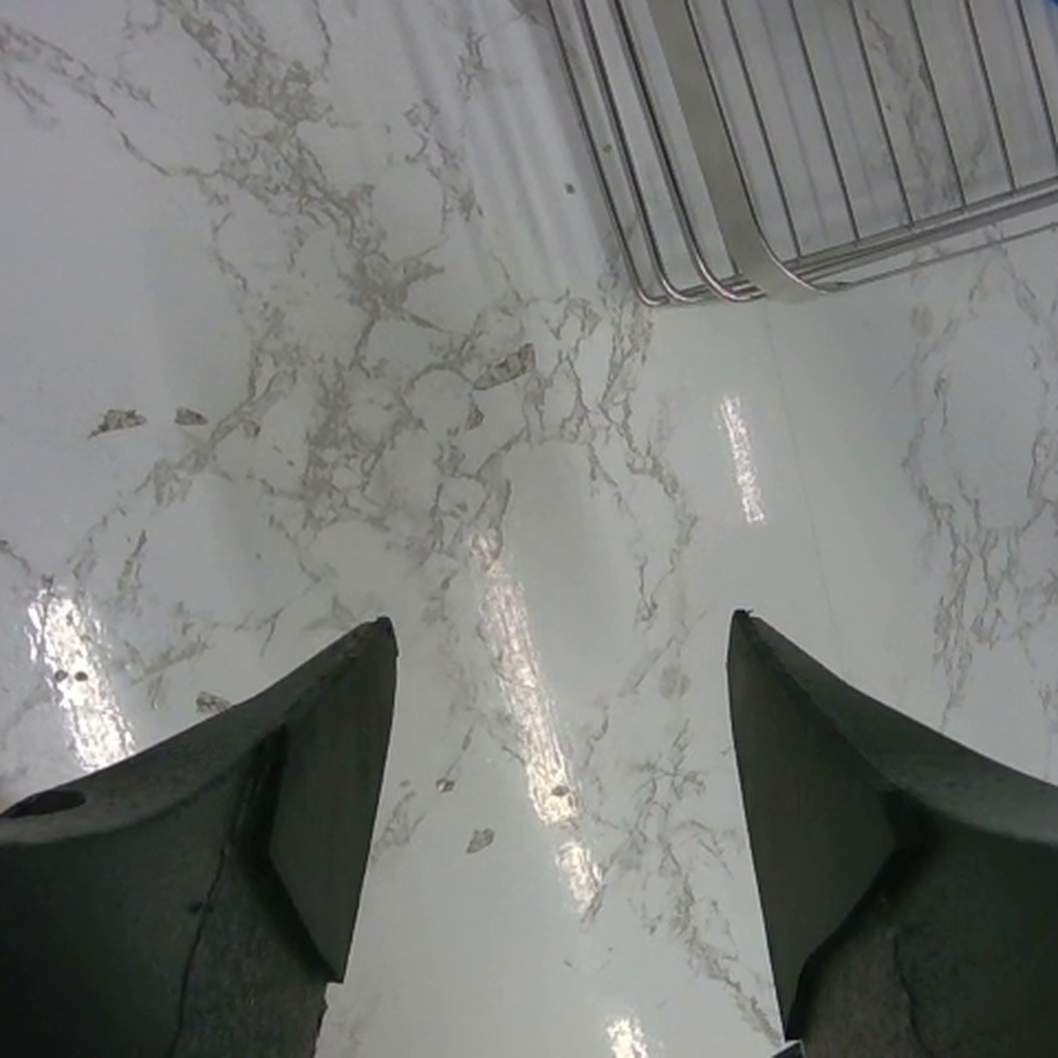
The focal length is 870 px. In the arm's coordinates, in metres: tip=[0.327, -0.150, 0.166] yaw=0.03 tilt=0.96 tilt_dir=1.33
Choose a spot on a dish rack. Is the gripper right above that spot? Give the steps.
Dish rack: pixel (792, 148)
Spot straight below the gripper: (399, 602)
Gap right in the picture ≈ 0.159 m
Gap up in the picture ≈ 0.181 m
Picture right, in the arm's axes = (cos(yaw), sin(yaw)) = (cos(0.03), sin(0.03)) = (1.000, 0.030)
Picture up, in the arm's axes = (-sin(yaw), cos(yaw)) = (-0.030, 1.000)
Move = gap right × picture right + gap up × picture up = 0.159 × (1.000, 0.030) + 0.181 × (-0.030, 1.000) = (0.154, 0.186) m
Goal = tip + move = (0.327, -0.150) + (0.154, 0.186) = (0.481, 0.036) m
Length of the move = √(0.154² + 0.186²) = 0.241 m
Lined up (within 0.02 m)? 0.241 ≥ 0.02, so no
